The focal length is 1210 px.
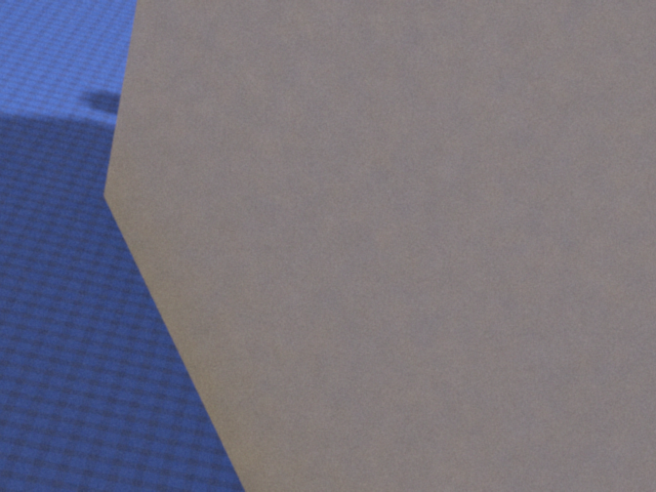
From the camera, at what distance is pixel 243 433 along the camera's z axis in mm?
502

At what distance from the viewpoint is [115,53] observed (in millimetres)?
878

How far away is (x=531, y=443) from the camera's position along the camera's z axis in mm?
321

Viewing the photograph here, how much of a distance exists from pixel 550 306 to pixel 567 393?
0.077ft

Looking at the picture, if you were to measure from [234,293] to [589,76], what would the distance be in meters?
0.243

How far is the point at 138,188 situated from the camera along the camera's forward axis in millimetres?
632

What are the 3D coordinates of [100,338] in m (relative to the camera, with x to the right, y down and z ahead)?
(-0.106, 0.043, 0.569)

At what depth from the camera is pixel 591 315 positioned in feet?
0.981

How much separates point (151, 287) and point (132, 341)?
0.045 m

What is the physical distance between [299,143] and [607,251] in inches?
7.21

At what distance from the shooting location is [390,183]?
39.1 centimetres

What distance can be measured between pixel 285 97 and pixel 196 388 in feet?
0.510

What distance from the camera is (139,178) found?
63.0cm

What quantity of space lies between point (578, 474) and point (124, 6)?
744mm

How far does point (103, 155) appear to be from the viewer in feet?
2.403

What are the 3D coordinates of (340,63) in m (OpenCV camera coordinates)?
(0.004, -0.064, 0.424)

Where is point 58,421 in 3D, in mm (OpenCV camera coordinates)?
(-113, 73, 510)

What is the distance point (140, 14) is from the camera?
0.630m
